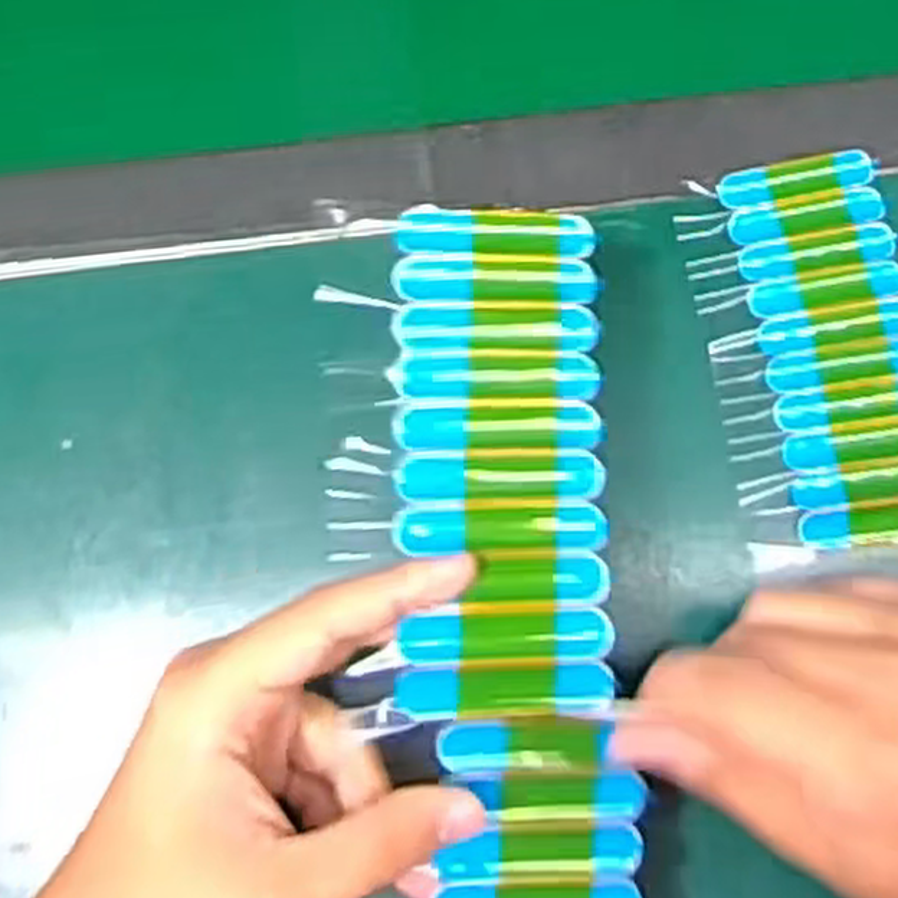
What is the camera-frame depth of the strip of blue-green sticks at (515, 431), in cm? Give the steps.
Opposite edges: (496, 211), (505, 715)
Physical span parallel to the image plane ≈ 15.5 cm
Span in the image = sqrt((505 - 496)^2 + (715 - 211)^2) = 504 px
Focal length ≈ 1150 px
Depth = focal length * physical span / span in the image = 1150 * 15.5 / 504 = 35.4 cm
